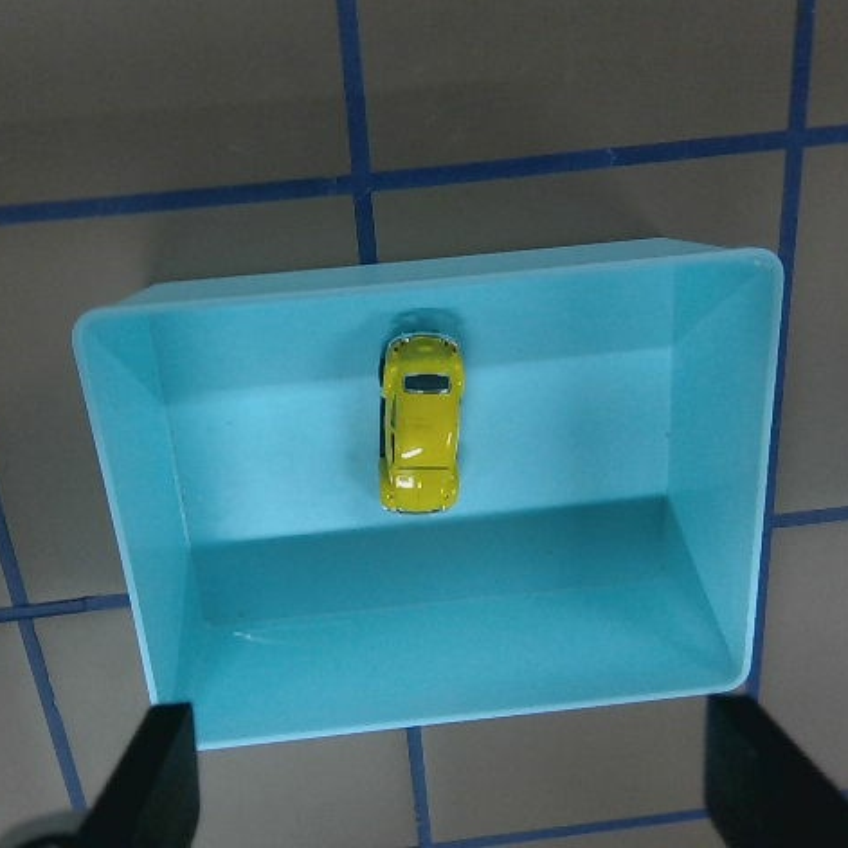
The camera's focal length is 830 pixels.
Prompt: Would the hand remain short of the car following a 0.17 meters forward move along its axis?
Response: yes

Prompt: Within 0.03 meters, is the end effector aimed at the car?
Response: no

